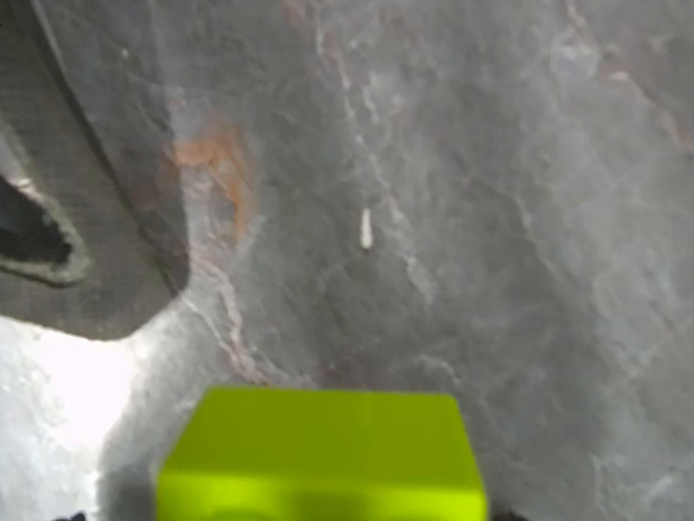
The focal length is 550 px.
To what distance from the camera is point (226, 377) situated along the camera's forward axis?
0.311ft

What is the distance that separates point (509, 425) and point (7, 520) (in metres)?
0.094

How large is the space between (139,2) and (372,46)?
0.121ft

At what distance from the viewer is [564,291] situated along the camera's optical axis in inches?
3.64

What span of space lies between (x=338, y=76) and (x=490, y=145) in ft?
0.084

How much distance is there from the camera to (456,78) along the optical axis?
85 mm

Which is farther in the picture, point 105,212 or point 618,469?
point 618,469

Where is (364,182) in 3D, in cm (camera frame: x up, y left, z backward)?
(1.2, -0.2, -8.8)

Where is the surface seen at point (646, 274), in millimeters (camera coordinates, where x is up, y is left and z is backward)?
(-2, -46, -92)

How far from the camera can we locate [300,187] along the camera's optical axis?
8.8 cm

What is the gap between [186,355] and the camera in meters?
0.094

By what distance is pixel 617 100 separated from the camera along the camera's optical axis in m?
0.086

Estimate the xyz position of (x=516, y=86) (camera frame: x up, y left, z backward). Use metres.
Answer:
(0.025, -0.025, -0.085)

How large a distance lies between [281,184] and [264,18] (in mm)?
24

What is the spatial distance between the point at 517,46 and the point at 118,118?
6.3 centimetres

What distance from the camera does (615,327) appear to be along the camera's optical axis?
9.4cm

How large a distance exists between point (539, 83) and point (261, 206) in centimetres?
4.6

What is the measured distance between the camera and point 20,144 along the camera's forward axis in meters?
0.070

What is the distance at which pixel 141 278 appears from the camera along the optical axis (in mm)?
85
